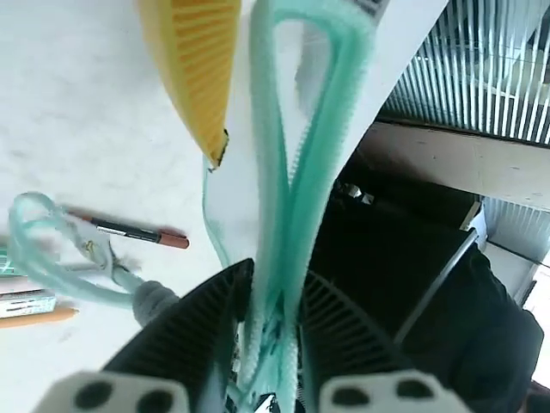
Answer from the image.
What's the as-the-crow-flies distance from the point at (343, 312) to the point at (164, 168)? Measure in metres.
0.293 metres
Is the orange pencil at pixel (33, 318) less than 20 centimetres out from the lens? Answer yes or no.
No
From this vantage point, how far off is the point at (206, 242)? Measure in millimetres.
444 millimetres
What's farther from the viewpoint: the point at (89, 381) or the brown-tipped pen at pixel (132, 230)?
The brown-tipped pen at pixel (132, 230)
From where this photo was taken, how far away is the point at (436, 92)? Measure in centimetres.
105.3 centimetres
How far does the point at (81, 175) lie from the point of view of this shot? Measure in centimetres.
30.4 centimetres
